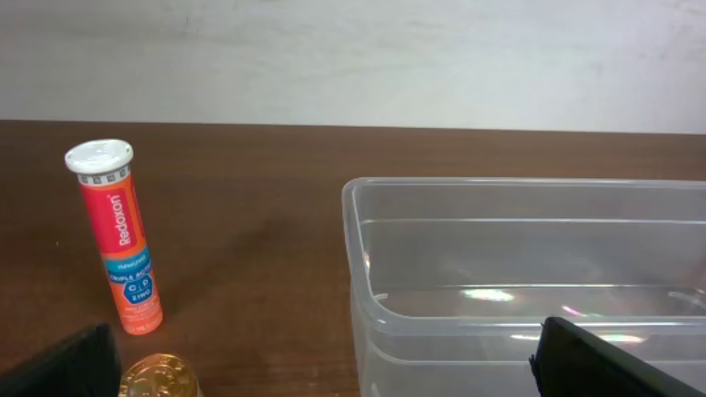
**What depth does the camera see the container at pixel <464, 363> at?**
~22.6 centimeters.

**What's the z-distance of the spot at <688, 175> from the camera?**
~56.8 centimeters.

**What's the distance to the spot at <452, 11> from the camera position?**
~56.3 centimeters.

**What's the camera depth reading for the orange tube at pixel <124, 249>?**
~25.8 centimeters.

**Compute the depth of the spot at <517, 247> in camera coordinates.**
~34.7 centimeters.

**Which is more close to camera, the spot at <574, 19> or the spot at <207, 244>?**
The spot at <207, 244>.

